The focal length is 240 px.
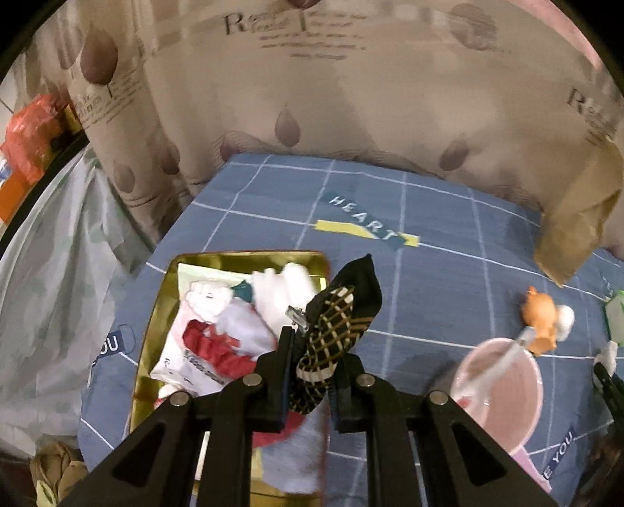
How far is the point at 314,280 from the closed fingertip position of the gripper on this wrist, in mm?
110

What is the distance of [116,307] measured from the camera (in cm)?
51.3

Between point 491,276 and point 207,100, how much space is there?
545mm

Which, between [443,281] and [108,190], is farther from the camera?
[108,190]

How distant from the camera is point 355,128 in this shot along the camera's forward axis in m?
0.33

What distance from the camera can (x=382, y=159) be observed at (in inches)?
14.39

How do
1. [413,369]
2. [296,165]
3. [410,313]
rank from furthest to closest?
[296,165]
[410,313]
[413,369]

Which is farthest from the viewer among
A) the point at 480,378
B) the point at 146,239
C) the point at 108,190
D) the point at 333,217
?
the point at 146,239

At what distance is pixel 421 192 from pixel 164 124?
0.47 m

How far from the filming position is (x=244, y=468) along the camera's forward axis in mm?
40

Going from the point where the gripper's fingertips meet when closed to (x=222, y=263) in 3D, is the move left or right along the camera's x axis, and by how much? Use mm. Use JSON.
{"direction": "left", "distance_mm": 90}

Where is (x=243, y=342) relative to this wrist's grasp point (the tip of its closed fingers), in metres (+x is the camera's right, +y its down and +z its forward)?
(-0.049, 0.022, 0.042)

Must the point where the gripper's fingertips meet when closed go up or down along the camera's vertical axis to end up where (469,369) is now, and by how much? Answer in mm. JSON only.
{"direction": "down", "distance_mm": 41}

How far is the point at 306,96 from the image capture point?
304 millimetres

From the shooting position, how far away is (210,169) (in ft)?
1.54

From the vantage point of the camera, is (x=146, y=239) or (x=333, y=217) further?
(x=146, y=239)

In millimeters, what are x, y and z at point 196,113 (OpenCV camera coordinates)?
(-211, -295, 347)

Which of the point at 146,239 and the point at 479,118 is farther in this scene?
the point at 146,239

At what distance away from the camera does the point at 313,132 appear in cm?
36.0

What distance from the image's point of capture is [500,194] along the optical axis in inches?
12.83

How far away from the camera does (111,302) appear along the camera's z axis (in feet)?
1.64

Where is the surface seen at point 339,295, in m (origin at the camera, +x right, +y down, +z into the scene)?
(0.012, 0.010, 0.091)

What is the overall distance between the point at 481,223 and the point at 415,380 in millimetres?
261

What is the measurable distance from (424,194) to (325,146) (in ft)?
0.61

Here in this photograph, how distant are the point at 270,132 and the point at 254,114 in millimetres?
47

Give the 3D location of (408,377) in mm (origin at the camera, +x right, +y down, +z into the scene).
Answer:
(96, 104, 199)

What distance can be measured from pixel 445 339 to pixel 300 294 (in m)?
0.16
